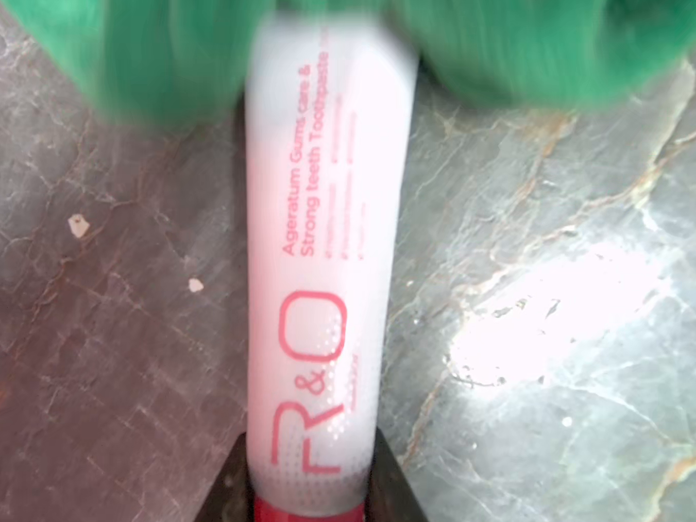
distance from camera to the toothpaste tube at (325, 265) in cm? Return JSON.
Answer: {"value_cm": 7.4}
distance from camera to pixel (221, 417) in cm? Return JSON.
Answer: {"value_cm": 10.6}
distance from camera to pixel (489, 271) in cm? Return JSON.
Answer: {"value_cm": 9.9}
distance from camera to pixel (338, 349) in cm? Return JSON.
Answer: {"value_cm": 7.4}
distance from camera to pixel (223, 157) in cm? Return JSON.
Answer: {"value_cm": 9.9}
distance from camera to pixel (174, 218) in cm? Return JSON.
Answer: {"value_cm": 10.1}
